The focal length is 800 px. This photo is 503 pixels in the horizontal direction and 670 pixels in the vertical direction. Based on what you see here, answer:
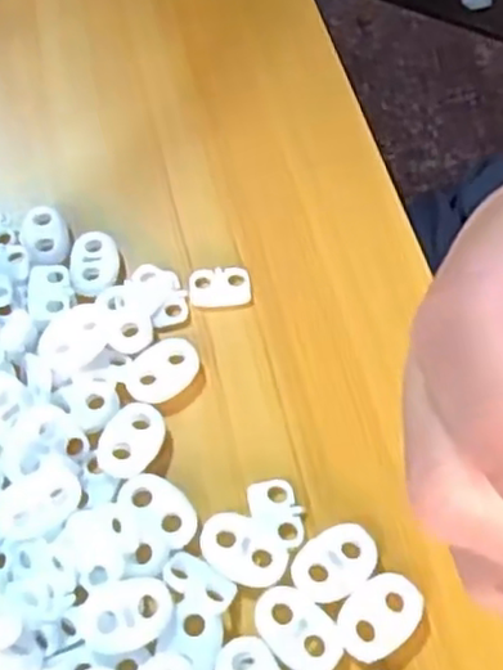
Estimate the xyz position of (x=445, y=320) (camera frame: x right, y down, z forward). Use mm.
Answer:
(23, -2, 99)

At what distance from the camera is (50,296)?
0.770ft

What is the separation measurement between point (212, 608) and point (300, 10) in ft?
0.720

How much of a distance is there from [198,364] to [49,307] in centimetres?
4.7

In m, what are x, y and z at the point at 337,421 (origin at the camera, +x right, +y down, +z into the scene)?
(0.024, 0.024, 0.230)

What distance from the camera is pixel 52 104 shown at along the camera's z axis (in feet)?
0.943

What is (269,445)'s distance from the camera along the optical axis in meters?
0.225

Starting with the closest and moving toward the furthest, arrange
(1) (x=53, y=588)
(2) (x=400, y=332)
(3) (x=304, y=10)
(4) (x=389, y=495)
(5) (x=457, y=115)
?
(1) (x=53, y=588), (4) (x=389, y=495), (2) (x=400, y=332), (3) (x=304, y=10), (5) (x=457, y=115)

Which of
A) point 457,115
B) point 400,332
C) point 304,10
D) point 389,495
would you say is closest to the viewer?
point 389,495

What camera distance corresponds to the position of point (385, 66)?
1.025 meters

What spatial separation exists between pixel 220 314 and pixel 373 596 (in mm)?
89

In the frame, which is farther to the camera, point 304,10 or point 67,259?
point 304,10

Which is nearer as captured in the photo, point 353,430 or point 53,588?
point 53,588

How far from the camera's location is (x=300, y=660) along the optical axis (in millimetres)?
196

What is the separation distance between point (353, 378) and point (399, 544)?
0.049 m

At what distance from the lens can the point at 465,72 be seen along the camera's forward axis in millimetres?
1021

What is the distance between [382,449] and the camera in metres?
0.225

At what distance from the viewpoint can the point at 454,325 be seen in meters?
0.098

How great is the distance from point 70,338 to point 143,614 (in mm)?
78

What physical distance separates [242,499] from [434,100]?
881mm

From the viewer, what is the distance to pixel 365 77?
101.7cm

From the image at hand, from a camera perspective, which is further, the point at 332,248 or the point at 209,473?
the point at 332,248

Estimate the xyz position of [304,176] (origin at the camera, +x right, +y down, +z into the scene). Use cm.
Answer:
(1.8, -5.4, 27.4)
